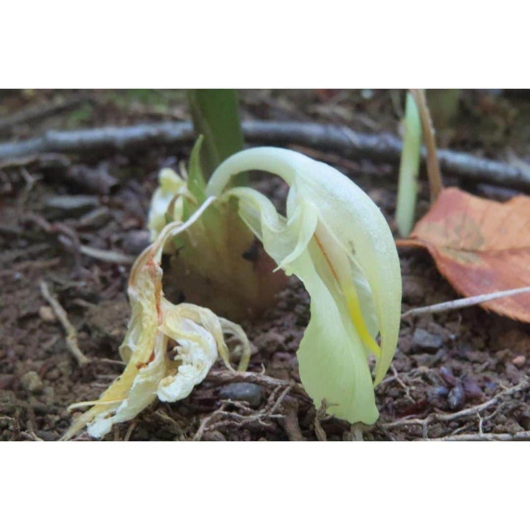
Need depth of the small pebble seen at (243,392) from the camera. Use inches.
7.1 in.
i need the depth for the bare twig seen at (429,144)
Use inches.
9.2 in.
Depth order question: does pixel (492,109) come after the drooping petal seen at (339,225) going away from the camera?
Yep.
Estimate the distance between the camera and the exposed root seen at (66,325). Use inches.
8.4 in.
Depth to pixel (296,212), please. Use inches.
6.7 in.
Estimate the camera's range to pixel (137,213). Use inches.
10.3 in.
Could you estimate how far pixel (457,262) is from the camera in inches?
8.4 in.
